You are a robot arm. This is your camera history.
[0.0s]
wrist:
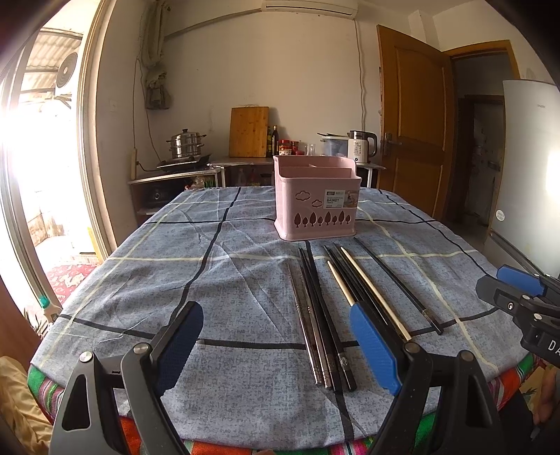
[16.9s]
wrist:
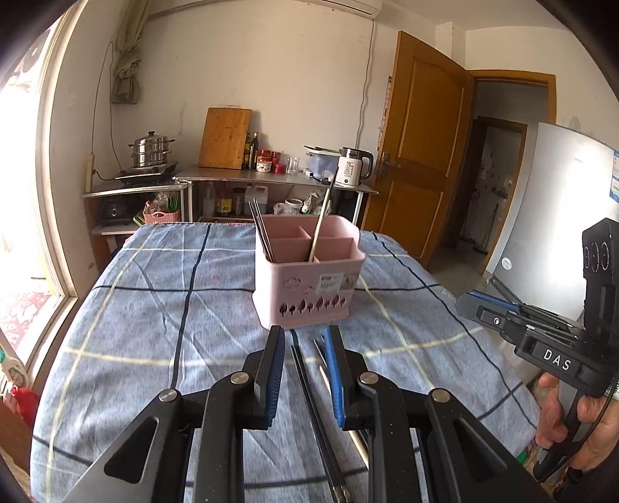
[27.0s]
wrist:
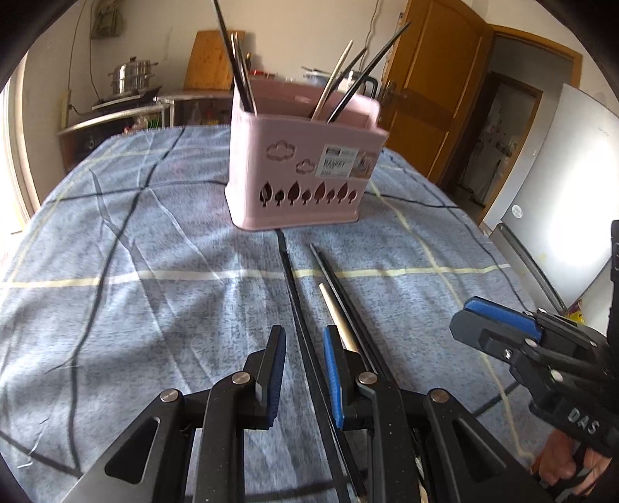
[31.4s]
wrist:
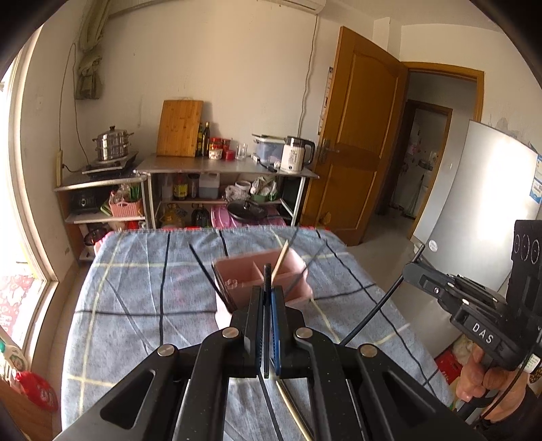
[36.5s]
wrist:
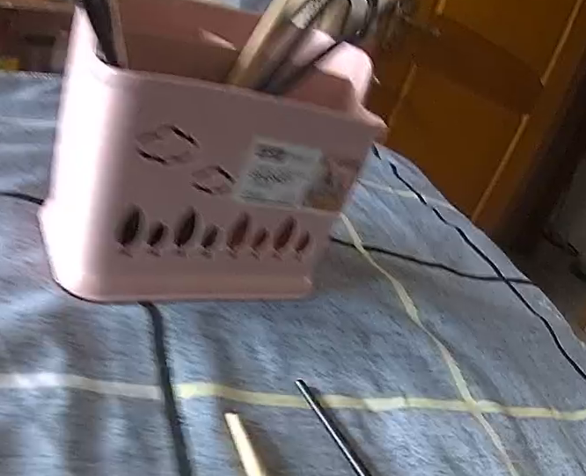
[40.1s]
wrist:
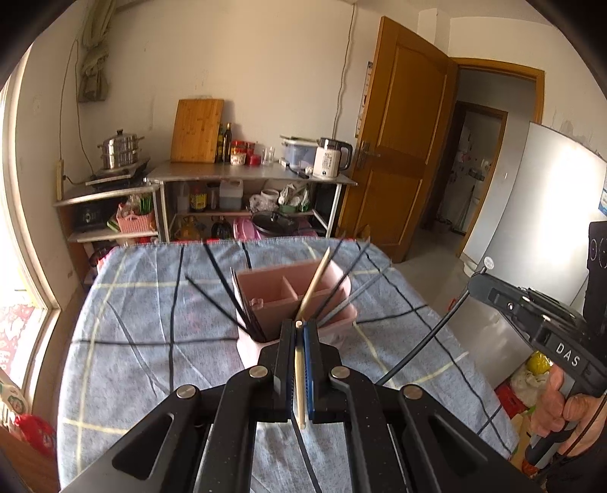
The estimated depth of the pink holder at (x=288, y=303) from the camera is 29 cm.
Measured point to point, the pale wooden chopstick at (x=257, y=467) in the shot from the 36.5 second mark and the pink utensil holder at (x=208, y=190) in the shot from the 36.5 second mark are 13 cm apart.
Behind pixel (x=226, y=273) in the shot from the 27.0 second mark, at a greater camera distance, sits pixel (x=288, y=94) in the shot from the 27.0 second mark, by 3 cm.
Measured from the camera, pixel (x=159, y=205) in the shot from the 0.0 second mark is 146 cm away.
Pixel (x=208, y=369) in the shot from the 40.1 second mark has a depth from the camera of 30 cm.
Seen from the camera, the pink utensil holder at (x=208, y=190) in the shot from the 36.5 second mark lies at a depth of 25 cm.
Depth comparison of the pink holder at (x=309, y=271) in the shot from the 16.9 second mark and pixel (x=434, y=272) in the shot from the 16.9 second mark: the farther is pixel (x=434, y=272) in the shot from the 16.9 second mark.
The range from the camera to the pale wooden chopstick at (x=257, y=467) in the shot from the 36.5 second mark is 18 cm.
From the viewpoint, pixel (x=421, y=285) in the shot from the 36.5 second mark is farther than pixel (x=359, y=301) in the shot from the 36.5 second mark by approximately 6 cm.
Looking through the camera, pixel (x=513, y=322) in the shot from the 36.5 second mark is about 40 cm away.
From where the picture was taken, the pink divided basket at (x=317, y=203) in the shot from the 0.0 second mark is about 36 cm away.
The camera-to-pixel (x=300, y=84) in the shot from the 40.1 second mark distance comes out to 125 cm.
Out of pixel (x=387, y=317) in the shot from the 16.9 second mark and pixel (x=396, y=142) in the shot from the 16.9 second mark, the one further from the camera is pixel (x=396, y=142) in the shot from the 16.9 second mark.
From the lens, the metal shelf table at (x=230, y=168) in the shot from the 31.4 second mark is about 125 cm away.
